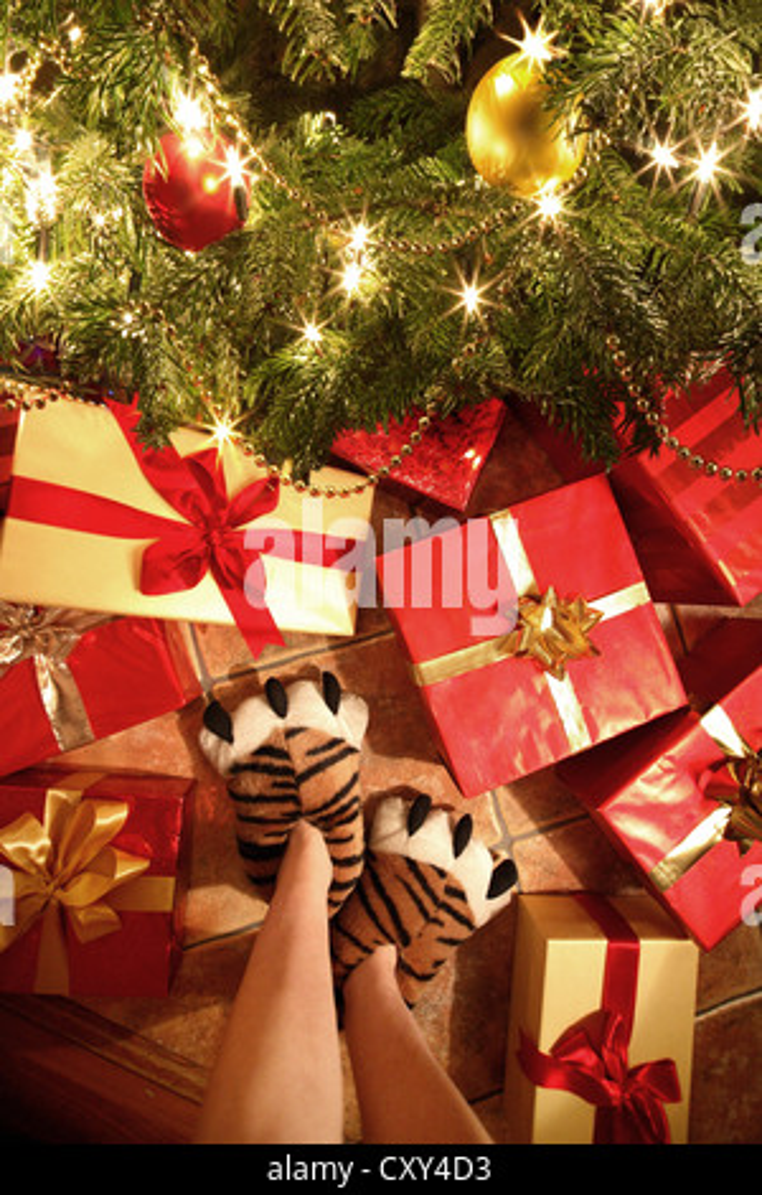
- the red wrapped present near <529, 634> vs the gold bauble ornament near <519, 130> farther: the red wrapped present
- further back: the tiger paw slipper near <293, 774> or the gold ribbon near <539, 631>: the tiger paw slipper
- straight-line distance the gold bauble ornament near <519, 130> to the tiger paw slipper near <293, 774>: 66.9 cm
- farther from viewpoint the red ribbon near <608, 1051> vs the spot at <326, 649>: the spot at <326, 649>
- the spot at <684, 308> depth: 59.3 cm
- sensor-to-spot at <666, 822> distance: 87.5 cm
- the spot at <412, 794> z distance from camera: 105.6 cm
